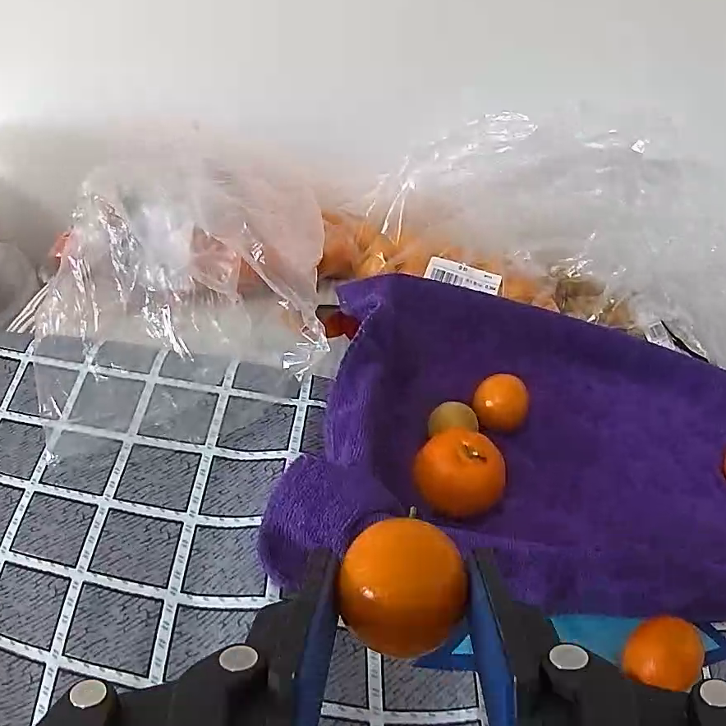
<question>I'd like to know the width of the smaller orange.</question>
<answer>3.2cm.</answer>
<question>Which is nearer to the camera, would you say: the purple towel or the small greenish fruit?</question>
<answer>The small greenish fruit.</answer>
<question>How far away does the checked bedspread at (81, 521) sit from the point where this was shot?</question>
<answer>19.0cm.</answer>
